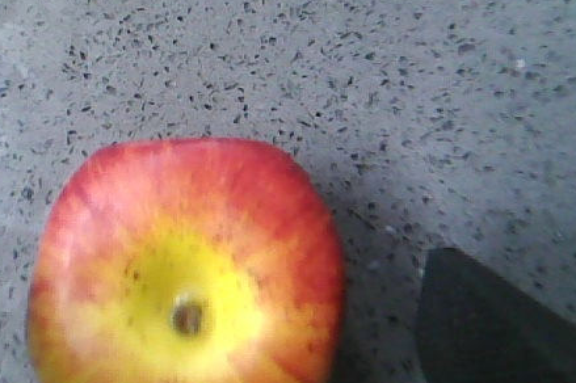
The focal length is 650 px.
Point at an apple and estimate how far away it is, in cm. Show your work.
Pixel: (189, 285)
Edge pixels: (29, 301), (343, 301)
Size in pixels = 343 - 29 = 314 px
Physical size ≈ 6.6 cm
Depth = focal length × physical size / size in pixels = 650 × 6.6 / 314 = 13.7 cm
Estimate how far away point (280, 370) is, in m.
0.13
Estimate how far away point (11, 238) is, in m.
0.20
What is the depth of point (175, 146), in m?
0.14
